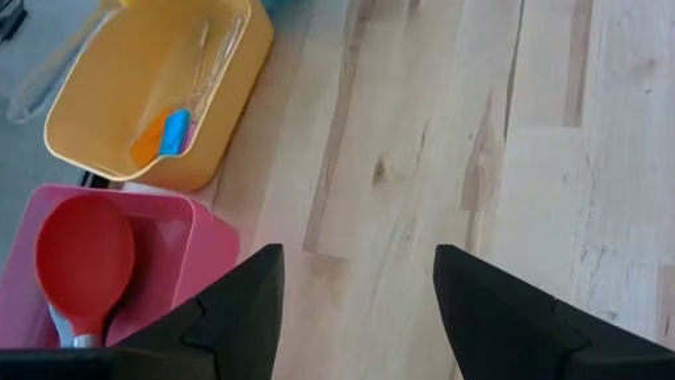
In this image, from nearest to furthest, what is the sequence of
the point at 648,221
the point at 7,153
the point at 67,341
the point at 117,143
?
the point at 648,221 → the point at 67,341 → the point at 117,143 → the point at 7,153

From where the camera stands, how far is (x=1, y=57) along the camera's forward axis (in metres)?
2.226

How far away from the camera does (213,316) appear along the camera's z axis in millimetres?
68

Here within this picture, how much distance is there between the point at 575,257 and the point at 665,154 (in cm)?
7.9

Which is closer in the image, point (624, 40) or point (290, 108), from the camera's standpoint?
point (624, 40)

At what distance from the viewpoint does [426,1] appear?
1.129 feet

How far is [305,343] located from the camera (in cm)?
29.9

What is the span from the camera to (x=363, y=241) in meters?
0.306

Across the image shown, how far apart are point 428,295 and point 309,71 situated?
0.209m

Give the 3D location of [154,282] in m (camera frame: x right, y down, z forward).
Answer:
(-0.156, 0.078, 0.356)

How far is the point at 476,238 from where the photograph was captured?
0.279 metres

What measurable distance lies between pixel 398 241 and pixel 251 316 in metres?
0.230

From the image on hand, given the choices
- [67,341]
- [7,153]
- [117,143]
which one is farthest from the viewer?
[7,153]

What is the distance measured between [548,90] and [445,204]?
0.103m

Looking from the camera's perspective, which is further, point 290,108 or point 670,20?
point 290,108

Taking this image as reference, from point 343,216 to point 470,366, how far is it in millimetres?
231

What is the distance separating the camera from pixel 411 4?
1.141 feet

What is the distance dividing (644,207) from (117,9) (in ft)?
1.423

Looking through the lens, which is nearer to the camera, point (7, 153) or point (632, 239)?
point (632, 239)

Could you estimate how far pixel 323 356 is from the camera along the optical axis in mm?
292

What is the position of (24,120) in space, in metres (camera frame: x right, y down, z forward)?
(-1.521, -0.338, 1.989)

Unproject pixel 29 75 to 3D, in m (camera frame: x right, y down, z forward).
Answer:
(-1.566, -0.581, 2.082)

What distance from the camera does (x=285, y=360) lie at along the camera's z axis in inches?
11.83
